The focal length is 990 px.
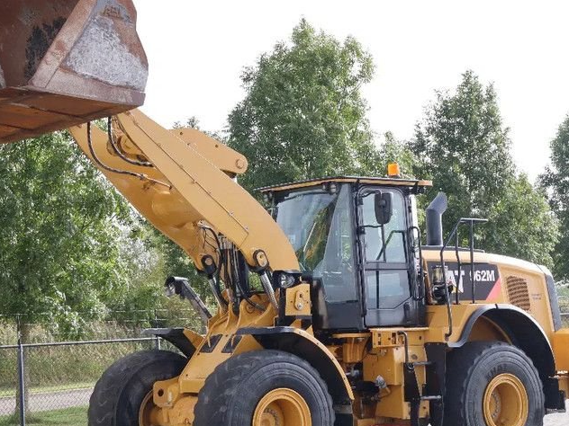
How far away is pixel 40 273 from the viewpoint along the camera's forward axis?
642 inches

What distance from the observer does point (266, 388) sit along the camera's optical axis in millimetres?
8841

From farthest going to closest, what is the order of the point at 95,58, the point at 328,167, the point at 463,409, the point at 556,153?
the point at 556,153, the point at 328,167, the point at 463,409, the point at 95,58

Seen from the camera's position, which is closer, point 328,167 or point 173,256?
point 328,167

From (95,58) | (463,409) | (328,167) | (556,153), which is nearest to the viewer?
(95,58)

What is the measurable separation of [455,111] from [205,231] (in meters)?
19.3

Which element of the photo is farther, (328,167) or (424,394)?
(328,167)

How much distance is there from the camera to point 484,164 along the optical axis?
27.7m

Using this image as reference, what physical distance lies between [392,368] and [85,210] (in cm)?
802

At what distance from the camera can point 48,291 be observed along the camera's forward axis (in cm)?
1643

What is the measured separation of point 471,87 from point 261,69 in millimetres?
8820

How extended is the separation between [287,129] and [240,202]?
37.0 ft

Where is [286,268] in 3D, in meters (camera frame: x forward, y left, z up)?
(9.94, -0.02, -0.56)

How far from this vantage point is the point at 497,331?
11480mm

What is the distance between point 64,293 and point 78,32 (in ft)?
32.4

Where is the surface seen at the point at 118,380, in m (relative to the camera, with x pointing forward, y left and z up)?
(10.08, 1.71, -1.72)

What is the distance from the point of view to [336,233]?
10348 mm

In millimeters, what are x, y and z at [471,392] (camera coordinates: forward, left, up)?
(10264, -1920, -1848)

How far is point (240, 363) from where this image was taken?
883cm

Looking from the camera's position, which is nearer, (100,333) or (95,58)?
(95,58)

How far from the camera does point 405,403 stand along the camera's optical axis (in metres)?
10.1

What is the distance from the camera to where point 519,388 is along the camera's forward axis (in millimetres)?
10776

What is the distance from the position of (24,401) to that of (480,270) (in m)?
6.85
